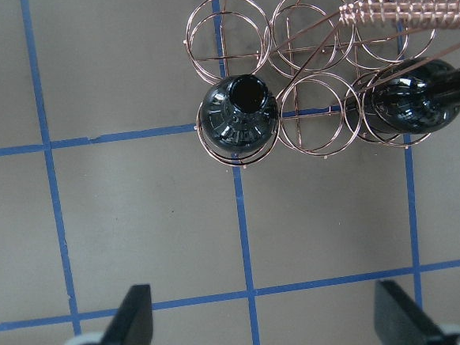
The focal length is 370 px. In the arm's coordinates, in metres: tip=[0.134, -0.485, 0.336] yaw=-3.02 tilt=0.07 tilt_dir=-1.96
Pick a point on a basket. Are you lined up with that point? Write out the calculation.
Basket: at (405, 1)
Spot straight below the gripper: (234, 189)
Error right in the image: about 0.073 m
Error up in the image: about 0.130 m
Image right, in the arm's axes = (cos(yaw), sin(yaw)) = (cos(-3.02), sin(-3.02)) = (-0.993, -0.121)
Image up, in the arm's axes = (-sin(yaw), cos(yaw)) = (0.121, -0.993)
Move = error right * image right + error up * image up = 0.073 * (-0.993, -0.121) + 0.130 * (0.121, -0.993) = (-0.057, -0.138) m
Target = tip + move = (0.134, -0.485) + (-0.057, -0.138) = (0.077, -0.623) m
Distance to move = sqrt((-0.057)^2 + (-0.138)^2) = 0.149 m
Lined up (within 0.02 m)? 0.149 >= 0.02, so no
